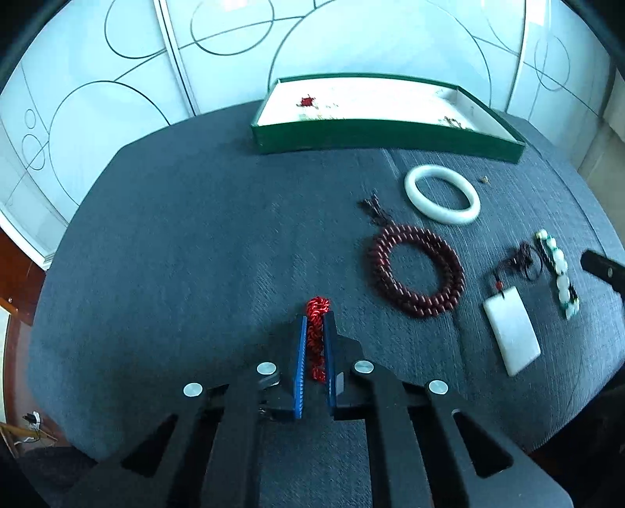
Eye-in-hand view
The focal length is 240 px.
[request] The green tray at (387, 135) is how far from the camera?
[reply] 0.210 m
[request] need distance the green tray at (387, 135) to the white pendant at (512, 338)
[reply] 0.211 m
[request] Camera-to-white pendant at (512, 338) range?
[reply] 0.109 m
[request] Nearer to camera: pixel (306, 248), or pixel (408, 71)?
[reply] pixel (306, 248)
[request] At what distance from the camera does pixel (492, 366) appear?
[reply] 0.106 m
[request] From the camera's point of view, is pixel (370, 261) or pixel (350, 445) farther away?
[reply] pixel (370, 261)
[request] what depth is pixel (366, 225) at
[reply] 0.170 m
